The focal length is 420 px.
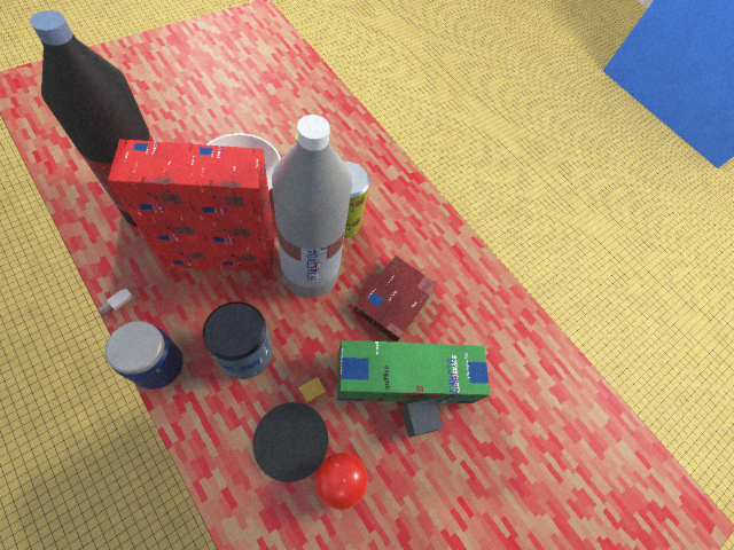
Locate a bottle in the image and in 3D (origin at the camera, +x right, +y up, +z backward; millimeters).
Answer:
(311, 210), at (-58, 68, -444)

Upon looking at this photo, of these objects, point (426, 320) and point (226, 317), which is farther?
point (426, 320)

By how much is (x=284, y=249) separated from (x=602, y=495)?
54.8 centimetres

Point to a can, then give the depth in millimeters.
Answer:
[237, 339], 501 millimeters

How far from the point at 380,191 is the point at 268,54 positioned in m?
0.400

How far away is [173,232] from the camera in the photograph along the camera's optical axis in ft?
1.820

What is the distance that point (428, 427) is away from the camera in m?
0.553

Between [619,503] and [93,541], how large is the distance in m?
1.134

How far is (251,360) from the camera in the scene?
1.700 feet

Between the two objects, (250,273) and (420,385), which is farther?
(250,273)

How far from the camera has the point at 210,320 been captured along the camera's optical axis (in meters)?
0.507

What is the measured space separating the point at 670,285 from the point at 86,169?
181.0 cm

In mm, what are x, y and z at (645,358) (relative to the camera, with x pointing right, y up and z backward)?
(929, -278, -1414)

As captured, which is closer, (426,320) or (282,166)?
(282,166)

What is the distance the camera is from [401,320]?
633mm

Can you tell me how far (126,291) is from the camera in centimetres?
61.0

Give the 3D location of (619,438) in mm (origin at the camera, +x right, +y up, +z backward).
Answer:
(371, -240, -621)

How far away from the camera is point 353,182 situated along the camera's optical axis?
60.8 centimetres

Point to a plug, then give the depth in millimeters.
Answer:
(116, 301), 600 millimeters

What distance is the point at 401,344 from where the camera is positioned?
568 millimetres
